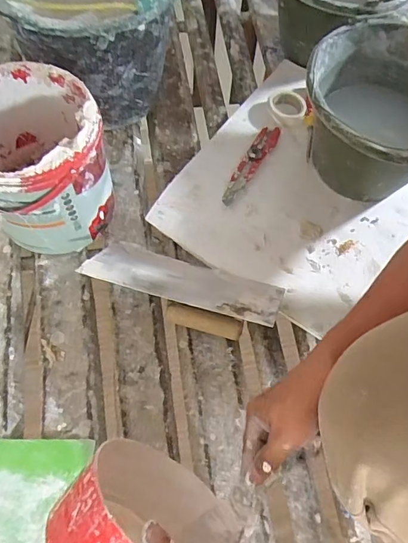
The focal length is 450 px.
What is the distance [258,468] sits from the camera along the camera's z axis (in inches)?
17.02

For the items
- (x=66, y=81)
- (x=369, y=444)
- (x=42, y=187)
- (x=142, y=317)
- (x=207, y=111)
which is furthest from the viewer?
(x=207, y=111)

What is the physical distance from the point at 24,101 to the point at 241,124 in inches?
12.90

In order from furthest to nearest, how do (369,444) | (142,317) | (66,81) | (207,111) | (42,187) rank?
(207,111) > (142,317) > (66,81) > (42,187) > (369,444)

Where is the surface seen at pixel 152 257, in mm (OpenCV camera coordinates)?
(-74, -21, 659)

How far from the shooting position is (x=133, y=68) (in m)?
0.649

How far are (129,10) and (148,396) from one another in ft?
1.535

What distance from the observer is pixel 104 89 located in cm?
65.7

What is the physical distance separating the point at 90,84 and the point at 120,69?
0.158 feet

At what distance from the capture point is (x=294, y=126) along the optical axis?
739 mm

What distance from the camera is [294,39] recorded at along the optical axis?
0.754 m

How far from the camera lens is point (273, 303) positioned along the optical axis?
1.917 ft

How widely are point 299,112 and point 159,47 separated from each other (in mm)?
249

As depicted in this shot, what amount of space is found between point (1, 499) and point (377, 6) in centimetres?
81.8

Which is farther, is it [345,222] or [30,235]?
[345,222]

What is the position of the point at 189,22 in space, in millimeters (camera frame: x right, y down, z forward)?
(-27, -475, 862)

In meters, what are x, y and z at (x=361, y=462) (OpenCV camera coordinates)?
(0.087, 0.105, 0.246)

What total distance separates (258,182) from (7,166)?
374 millimetres

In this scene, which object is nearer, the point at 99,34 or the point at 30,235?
the point at 99,34

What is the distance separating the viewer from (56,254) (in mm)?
664

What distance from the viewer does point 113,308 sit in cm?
64.0

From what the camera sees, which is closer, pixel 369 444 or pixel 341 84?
pixel 369 444

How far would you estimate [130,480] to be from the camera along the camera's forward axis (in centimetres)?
52.2
